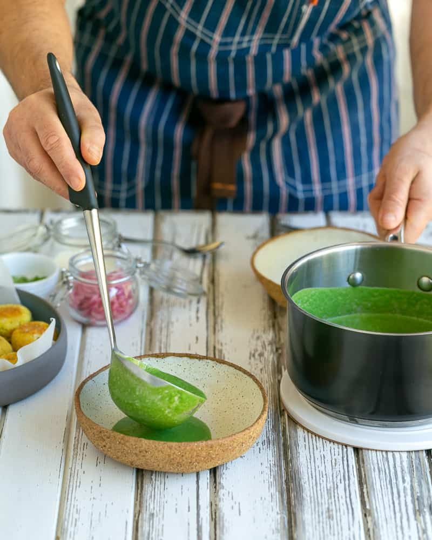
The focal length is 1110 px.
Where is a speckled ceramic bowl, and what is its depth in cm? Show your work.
Location: (217, 412)
Endpoints: (81, 424), (266, 407)
Span in the image = sqrt((266 - 81)^2 + (424 - 407)^2) = 186 px
Real span ≈ 15.8 cm
Depth = focal length * real span / span in the image = 1110 * 15.8 / 186 = 94.3 cm
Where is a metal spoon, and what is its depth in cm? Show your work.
Location: (125, 369)
Endpoints: (49, 53), (160, 428)
Span in the image = sqrt((160 - 49)^2 + (428 - 53)^2) = 391 px
Real span ≈ 32.6 cm
Depth = focal length * real span / span in the image = 1110 * 32.6 / 391 = 92.5 cm
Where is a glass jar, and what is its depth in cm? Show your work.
Location: (119, 284)
Endpoints: (51, 296), (196, 275)
Span in the image = sqrt((196 - 51)^2 + (296 - 275)^2) = 147 px
Real span ≈ 14.8 cm
Depth = focal length * real span / span in the image = 1110 * 14.8 / 147 = 111.8 cm
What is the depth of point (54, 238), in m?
1.25
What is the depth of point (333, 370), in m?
0.91
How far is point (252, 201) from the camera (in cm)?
143.0
